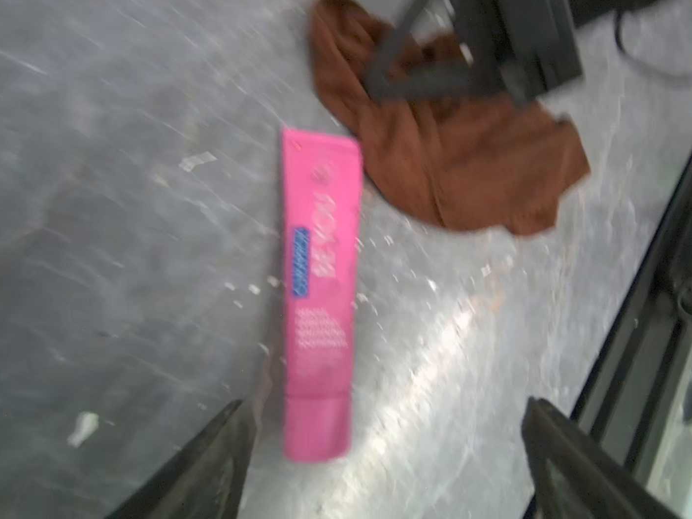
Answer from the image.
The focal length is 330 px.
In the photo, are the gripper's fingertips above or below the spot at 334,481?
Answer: Above
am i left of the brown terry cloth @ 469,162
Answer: Yes
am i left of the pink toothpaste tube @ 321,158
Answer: No
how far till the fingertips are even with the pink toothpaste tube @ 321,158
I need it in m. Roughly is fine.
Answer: About 0.11 m
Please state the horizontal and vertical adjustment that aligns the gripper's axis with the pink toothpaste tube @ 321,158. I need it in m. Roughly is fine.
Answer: Left: 0.03 m and up: 0.04 m
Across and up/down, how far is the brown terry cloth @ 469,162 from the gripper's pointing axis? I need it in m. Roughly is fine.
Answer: Right: 0.05 m and up: 0.03 m
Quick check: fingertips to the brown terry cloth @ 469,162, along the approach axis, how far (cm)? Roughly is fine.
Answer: About 14 cm
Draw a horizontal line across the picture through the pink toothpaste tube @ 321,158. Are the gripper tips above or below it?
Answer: Below
